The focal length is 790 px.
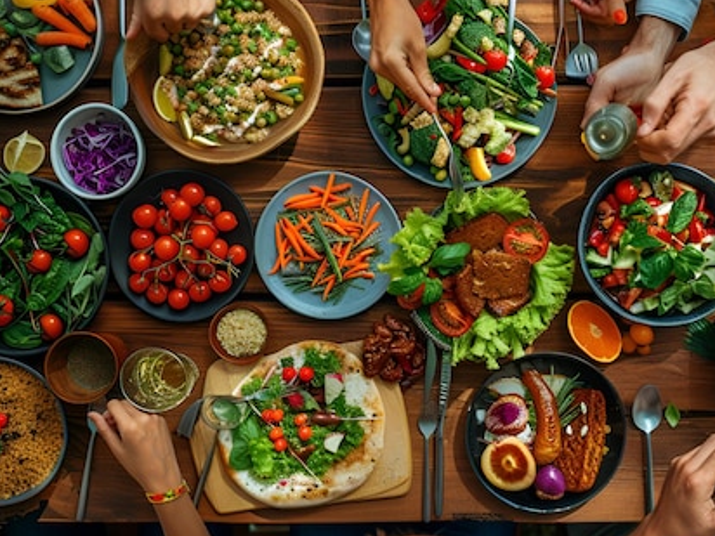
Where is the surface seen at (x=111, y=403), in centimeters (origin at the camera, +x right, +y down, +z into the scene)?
(-64, 36, 215)

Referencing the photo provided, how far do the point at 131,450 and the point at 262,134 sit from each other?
90 cm

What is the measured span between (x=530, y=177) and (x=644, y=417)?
736 millimetres

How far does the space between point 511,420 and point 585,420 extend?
215 millimetres

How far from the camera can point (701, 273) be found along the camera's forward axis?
2037 millimetres

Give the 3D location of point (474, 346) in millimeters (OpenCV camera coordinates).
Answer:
(313, 209, 2085)

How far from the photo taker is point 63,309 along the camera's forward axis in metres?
2.18

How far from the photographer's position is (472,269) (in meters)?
2.06

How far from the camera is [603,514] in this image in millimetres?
2143

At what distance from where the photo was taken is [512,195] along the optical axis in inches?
80.3

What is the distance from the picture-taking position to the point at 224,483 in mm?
2225

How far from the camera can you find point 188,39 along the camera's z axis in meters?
2.15

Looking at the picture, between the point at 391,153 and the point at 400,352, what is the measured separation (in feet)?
1.80

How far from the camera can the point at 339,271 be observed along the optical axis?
85.3 inches

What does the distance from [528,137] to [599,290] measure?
462 millimetres

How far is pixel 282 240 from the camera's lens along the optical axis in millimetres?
2184

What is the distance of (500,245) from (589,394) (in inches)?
19.3

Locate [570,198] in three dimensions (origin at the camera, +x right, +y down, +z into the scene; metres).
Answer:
(0.60, -0.20, 2.16)
